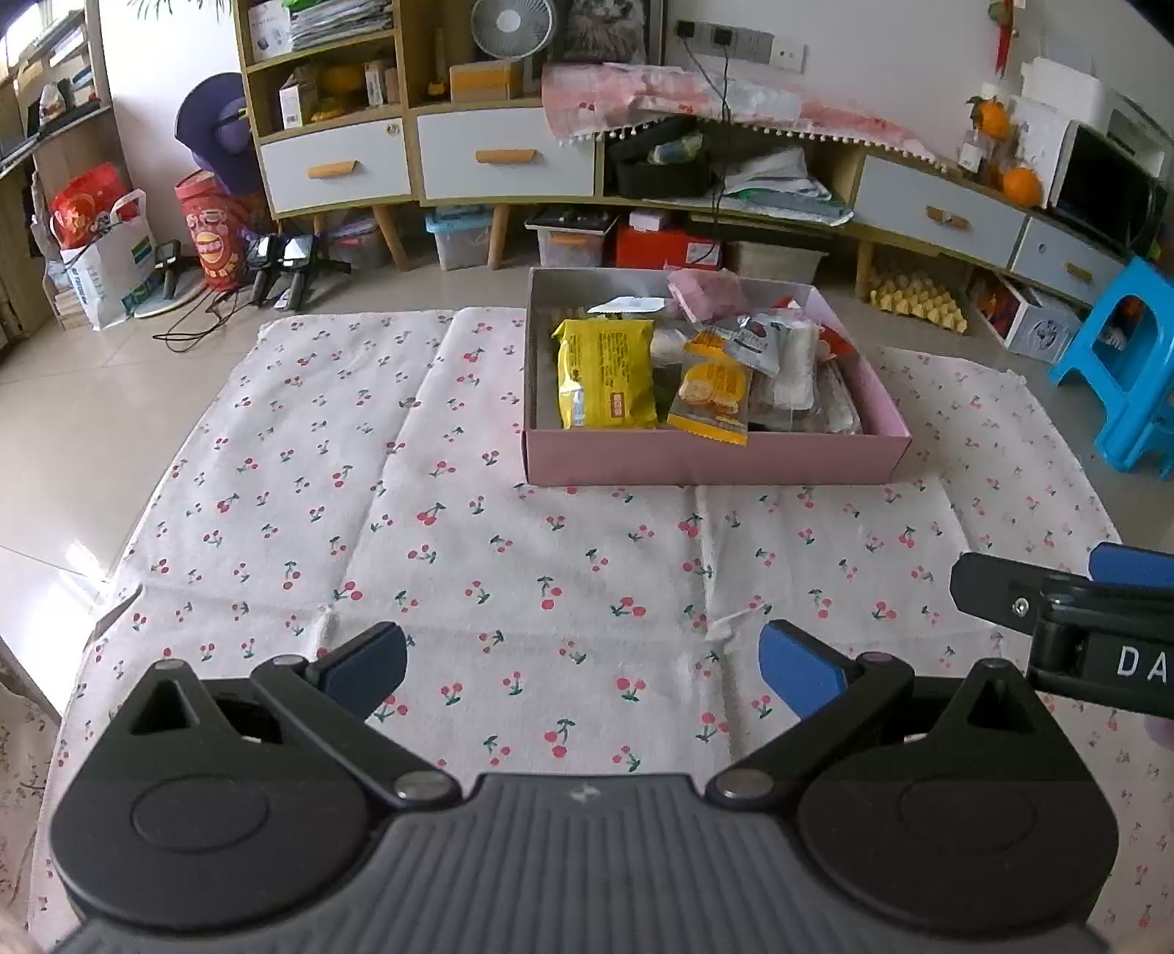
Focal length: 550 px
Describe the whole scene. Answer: A black gripper with blue pads reaches over a table covered with a patterned cloth, where an open box holds assorted packets. Behind the table is a room with a tiled floor and a long wood-and-white cabinet holding a fan, papers and a microwave-like appliance. A blue plastic stool stands on the right, and bags and other items sit on the floor at the left.
What's the depth to the yellow foil snack packet at (606, 375) (centimeters)? Answer: 30.2 cm, roughly.
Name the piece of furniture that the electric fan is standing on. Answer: The long cabinet against the wall
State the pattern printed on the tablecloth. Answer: Small red cherries with green leaves
